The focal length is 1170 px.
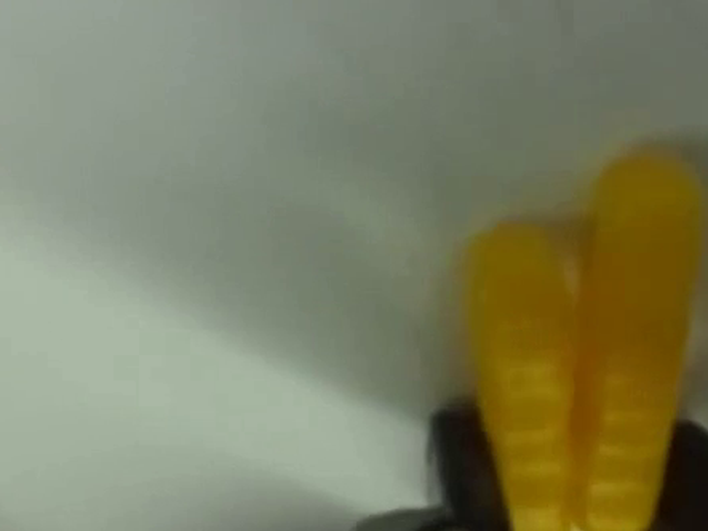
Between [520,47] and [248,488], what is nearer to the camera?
[520,47]

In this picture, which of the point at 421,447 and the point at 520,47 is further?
the point at 421,447

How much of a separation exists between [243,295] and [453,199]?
0.033 m

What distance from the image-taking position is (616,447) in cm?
15.4

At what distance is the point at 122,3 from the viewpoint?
15.2 cm

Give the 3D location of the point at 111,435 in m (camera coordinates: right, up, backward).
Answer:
(-0.038, -0.027, -0.181)

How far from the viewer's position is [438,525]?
0.420 ft

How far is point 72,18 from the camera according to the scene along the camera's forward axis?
0.153 m

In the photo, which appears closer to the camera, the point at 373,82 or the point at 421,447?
the point at 373,82

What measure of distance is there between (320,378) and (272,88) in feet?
0.143

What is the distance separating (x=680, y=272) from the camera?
0.147m

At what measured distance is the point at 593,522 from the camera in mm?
159

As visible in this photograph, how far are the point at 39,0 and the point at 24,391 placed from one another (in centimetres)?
6.0

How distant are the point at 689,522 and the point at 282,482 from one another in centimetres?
6.2

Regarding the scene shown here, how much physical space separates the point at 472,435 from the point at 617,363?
21mm

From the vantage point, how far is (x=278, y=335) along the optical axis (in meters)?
0.169

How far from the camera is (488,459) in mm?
150

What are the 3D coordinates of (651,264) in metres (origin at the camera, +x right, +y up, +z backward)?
(0.037, 0.000, -0.146)

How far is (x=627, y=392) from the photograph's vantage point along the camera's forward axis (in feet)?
0.495

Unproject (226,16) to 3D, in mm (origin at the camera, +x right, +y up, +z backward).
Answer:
(-16, 31, -151)
